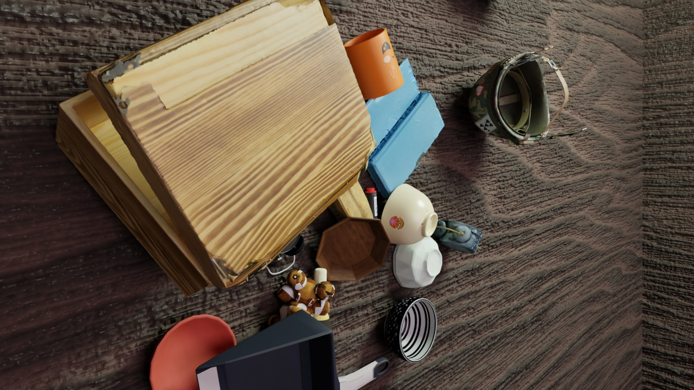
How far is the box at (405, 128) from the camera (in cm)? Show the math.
Edge pixels: (406, 59), (384, 197)
Physical size ≈ 26.9 cm
Size in the image = √((406 - 384)² + (197 - 59)²) = 140 px
Focal length ≈ 500 px
Depth = focal length · physical size / size in the image = 500 · 26.9 / 140 = 96.1 cm
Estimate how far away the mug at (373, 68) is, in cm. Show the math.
Edge pixels: (363, 33), (386, 94)
Physical size ≈ 11.5 cm
Size in the image = √((386 - 363)² + (94 - 33)²) = 65 px
Depth = focal length · physical size / size in the image = 500 · 11.5 / 65 = 88.5 cm
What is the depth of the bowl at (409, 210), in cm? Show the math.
Edge pixels: (405, 183), (405, 245)
Physical size ≈ 11.5 cm
Size in the image = 245 - 183 = 62 px
Depth = focal length · physical size / size in the image = 500 · 11.5 / 62 = 92.7 cm
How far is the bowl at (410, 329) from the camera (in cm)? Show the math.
Edge pixels: (412, 297), (411, 362)
Physical size ≈ 12.6 cm
Size in the image = √((412 - 411)² + (362 - 297)²) = 65 px
Depth = focal length · physical size / size in the image = 500 · 12.6 / 65 = 96.9 cm
